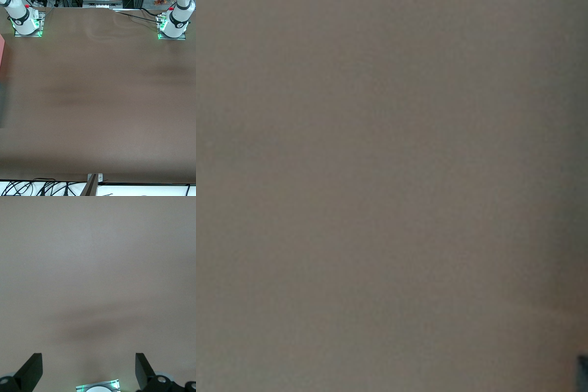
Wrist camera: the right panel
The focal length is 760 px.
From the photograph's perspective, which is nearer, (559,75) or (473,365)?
(559,75)

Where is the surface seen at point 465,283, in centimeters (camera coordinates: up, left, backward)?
(-6.4, -5.5, -58.1)

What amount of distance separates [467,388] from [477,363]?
0.96 inches

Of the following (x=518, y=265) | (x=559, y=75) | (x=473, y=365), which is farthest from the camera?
(x=473, y=365)

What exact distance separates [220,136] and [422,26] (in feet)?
0.577

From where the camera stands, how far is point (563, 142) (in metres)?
0.529

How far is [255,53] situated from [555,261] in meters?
0.266

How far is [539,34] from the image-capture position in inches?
19.90

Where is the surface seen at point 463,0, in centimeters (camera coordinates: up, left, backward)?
(13.3, -4.9, -50.6)

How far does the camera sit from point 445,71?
526 mm

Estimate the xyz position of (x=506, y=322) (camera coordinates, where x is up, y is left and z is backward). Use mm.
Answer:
(-94, -87, -587)

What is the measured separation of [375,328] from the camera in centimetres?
60.9

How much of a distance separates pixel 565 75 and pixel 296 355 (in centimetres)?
31.0

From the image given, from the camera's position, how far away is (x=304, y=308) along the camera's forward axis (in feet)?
2.014

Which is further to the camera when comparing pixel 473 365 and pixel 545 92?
pixel 473 365

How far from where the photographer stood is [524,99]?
1.717ft

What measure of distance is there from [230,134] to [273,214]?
0.070 meters

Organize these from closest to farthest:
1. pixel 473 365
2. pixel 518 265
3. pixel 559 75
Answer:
pixel 559 75
pixel 518 265
pixel 473 365

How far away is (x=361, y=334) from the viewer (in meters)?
0.613

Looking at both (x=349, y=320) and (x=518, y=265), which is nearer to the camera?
(x=518, y=265)

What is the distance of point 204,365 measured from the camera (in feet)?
2.135

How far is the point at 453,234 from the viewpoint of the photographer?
0.569 meters

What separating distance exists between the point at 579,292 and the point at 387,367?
16.3 centimetres
